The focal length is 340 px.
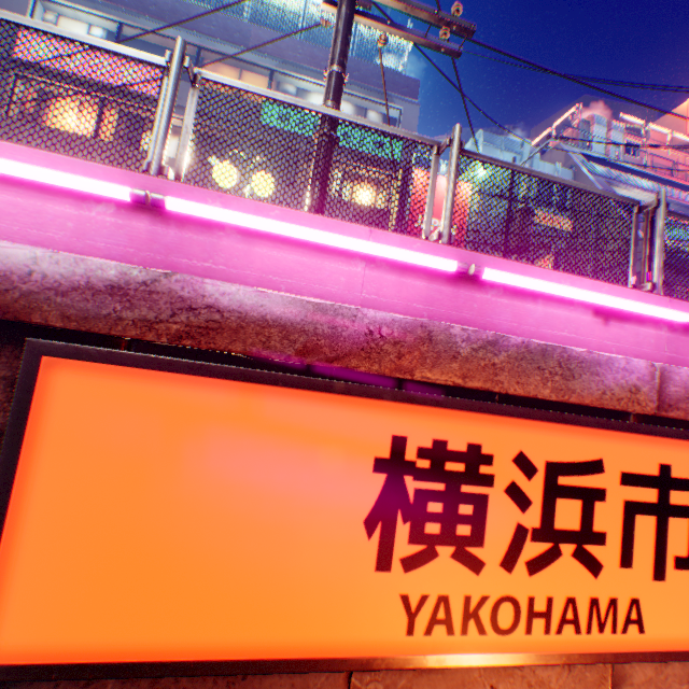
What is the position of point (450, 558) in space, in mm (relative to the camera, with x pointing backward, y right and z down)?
(-2203, 678, 1367)

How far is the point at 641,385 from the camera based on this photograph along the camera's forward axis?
8.31 feet

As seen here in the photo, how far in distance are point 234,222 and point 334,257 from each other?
0.76m

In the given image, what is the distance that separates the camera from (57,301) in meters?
1.78

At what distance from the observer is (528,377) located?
234 cm

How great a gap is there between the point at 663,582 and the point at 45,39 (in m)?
19.8

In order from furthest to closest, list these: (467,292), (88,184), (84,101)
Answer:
1. (84,101)
2. (467,292)
3. (88,184)

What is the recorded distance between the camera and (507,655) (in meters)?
2.24

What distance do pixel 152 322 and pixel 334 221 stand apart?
4.93ft

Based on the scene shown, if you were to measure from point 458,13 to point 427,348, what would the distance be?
4500 mm

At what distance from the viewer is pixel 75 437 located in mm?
1812

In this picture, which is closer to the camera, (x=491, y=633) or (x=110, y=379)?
(x=110, y=379)

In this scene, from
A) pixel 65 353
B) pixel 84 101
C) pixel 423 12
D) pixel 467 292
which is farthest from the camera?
pixel 84 101

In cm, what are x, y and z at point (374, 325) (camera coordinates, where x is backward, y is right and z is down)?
(-213, 18, -12)

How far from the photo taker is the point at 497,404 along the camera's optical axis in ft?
7.68

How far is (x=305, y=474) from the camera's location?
2.04 metres

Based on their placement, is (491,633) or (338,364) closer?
(338,364)

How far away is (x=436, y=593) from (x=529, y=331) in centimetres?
212

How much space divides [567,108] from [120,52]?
87274mm

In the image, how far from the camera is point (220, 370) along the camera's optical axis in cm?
198

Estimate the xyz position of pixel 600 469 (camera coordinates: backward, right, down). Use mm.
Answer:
(-2480, 1841, 903)

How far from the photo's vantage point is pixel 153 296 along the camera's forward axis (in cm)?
188

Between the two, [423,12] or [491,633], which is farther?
[423,12]
